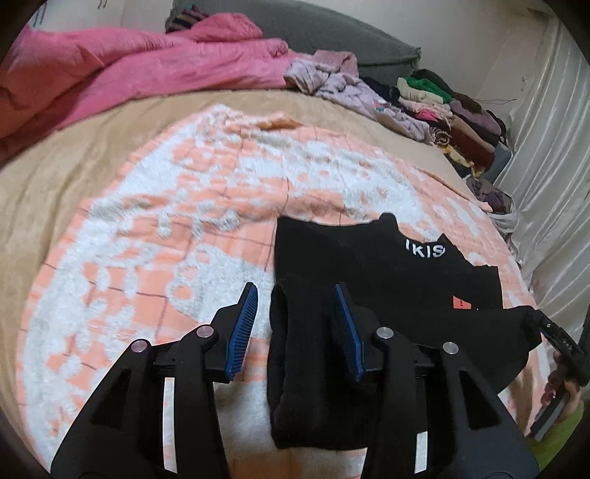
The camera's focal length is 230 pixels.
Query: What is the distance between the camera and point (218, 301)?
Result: 17.3cm
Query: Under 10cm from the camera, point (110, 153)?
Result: nope
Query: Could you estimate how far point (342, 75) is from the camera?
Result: 79.1cm
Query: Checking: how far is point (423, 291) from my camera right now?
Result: 23.2cm
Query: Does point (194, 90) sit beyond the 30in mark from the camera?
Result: nope
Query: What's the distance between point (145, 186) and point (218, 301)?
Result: 16.9cm
